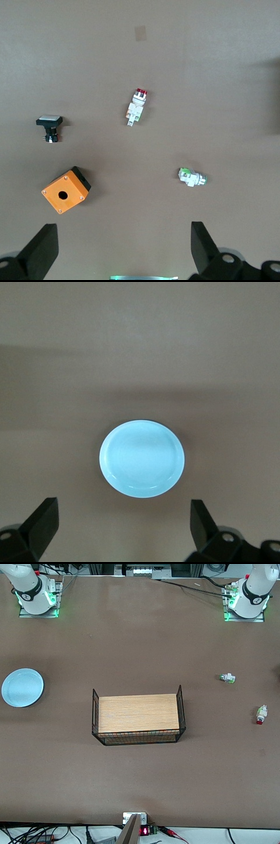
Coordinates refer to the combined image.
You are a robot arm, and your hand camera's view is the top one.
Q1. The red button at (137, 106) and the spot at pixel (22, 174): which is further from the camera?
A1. spot at pixel (22, 174)

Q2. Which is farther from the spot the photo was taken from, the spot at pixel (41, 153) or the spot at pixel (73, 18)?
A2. spot at pixel (41, 153)

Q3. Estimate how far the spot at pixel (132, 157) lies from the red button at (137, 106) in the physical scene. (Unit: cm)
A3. 13.2

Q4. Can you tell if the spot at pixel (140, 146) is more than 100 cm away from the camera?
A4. nope

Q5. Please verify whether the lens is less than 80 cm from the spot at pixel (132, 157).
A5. yep

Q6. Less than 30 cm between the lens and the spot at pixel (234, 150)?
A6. nope

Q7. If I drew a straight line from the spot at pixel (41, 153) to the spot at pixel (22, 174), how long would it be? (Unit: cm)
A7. 8.0

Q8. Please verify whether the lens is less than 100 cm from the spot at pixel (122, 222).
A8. yep

